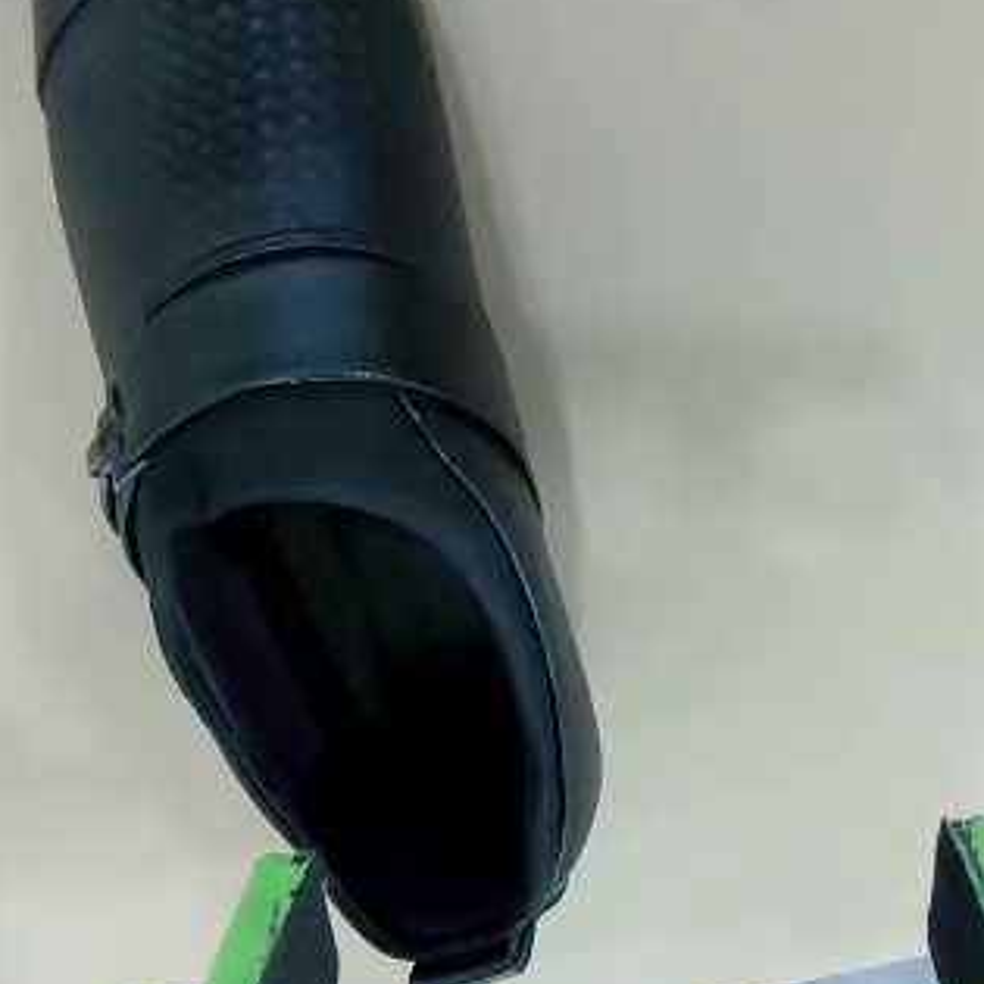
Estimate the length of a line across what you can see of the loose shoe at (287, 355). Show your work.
Physical size ≈ 6.9 cm
Endpoints: (106, 399), (486, 308)
Apparent size = √((486 − 106)² + (399 − 308)²) = 391 px
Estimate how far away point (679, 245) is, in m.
0.254
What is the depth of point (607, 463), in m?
0.272
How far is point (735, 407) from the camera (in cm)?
26.7
